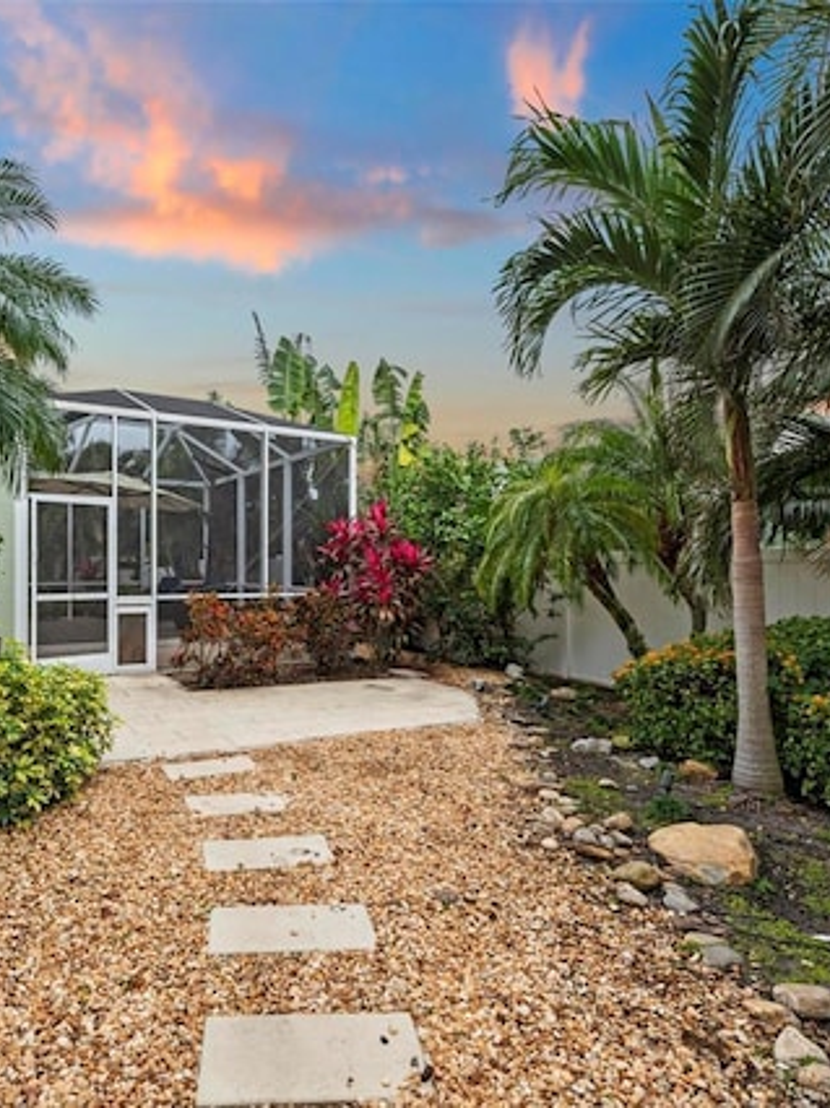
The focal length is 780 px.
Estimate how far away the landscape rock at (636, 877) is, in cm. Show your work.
Edges: (615, 866), (661, 884)
Physical size ≈ 22.6 cm
Apparent size = √((661 - 615)² + (884 - 866)²) = 49 px
Depth = focal length · physical size / apparent size = 780 · 22.6 / 49 = 359.8 cm
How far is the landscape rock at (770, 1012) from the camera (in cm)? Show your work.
Edges: (744, 998), (787, 1026)
Physical size ≈ 16.7 cm
Apparent size = √((787 - 744)² + (1026 - 998)²) = 51 px
Depth = focal length · physical size / apparent size = 780 · 16.7 / 51 = 255.4 cm
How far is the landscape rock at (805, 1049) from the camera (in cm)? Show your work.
Edges: (783, 1028), (828, 1065)
Physical size ≈ 17.3 cm
Apparent size = √((828 - 783)² + (1065 - 1028)²) = 58 px
Depth = focal length · physical size / apparent size = 780 · 17.3 / 58 = 232.7 cm
